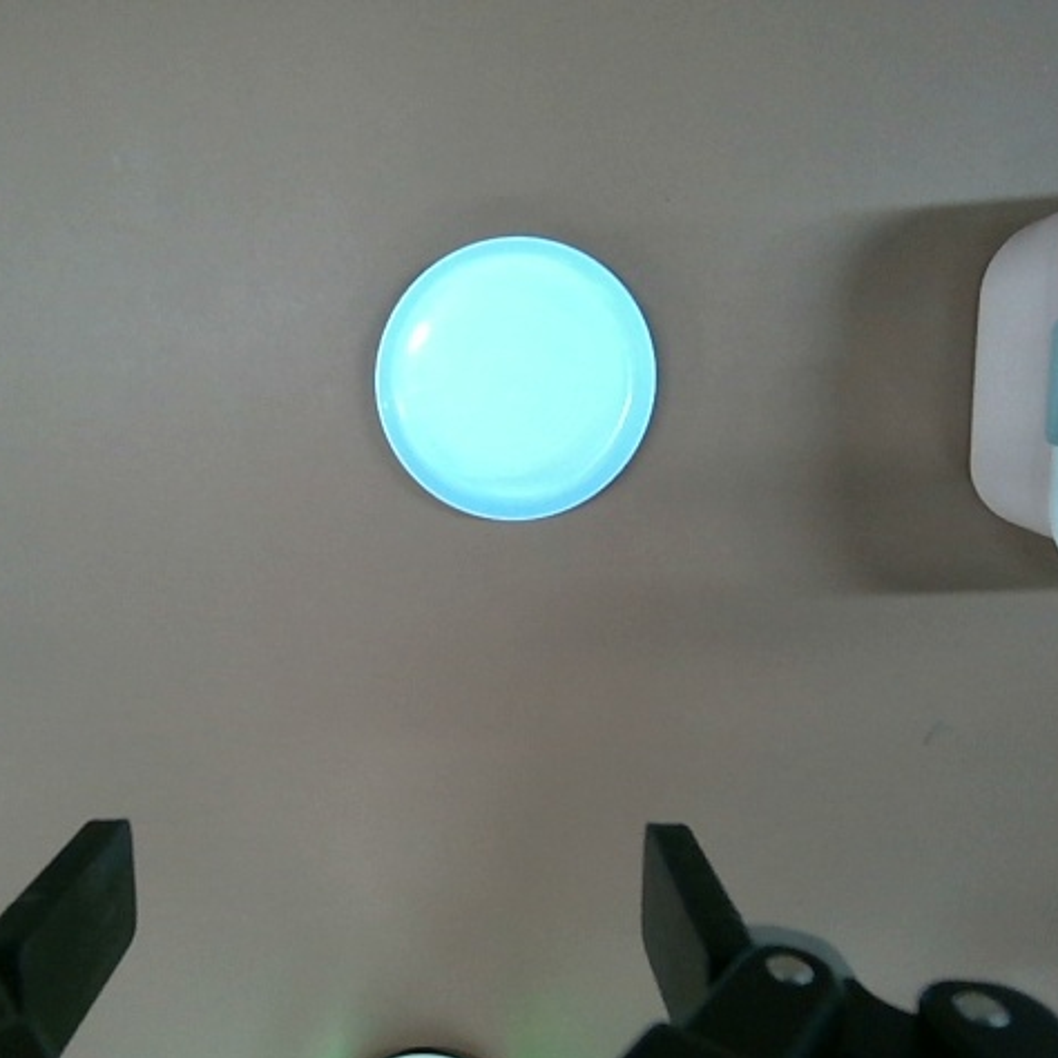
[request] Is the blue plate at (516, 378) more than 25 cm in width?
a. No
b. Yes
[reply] a. No
